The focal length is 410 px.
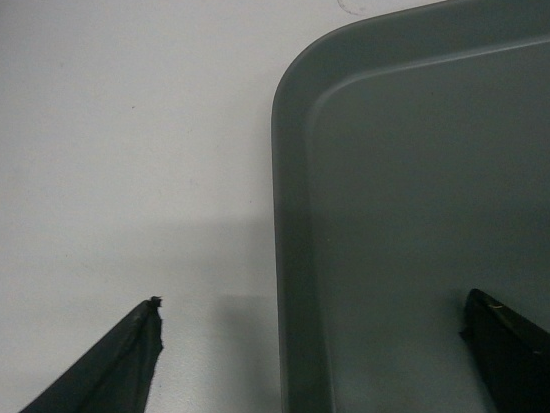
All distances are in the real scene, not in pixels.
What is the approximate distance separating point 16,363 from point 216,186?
0.089 metres

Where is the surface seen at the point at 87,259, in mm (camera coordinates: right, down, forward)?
(-67, 19, 143)

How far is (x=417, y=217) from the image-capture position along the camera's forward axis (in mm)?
117

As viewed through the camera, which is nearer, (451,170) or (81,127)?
(451,170)

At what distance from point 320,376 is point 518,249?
0.205 ft

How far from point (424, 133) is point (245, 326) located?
82 millimetres

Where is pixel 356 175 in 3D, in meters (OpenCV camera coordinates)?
(0.026, -0.010, 0.128)

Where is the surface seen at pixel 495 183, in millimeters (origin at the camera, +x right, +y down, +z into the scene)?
(64, -7, 116)

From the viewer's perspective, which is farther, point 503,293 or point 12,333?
point 12,333

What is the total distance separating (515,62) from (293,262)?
97mm

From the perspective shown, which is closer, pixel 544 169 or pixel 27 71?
pixel 544 169

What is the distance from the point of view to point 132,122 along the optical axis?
166 mm

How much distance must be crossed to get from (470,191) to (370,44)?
0.059m

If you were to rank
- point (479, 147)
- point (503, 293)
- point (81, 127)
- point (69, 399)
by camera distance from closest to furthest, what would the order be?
point (69, 399), point (503, 293), point (479, 147), point (81, 127)

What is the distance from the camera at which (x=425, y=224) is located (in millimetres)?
116

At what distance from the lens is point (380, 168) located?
0.127 metres

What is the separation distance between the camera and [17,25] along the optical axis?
0.715 feet

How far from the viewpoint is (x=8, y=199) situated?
164 millimetres

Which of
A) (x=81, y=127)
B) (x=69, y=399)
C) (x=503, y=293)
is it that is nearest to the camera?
(x=69, y=399)

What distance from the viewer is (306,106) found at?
0.140 m

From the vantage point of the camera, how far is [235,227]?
0.134m

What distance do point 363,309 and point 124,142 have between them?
11.4 cm

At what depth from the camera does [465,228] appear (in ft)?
0.370
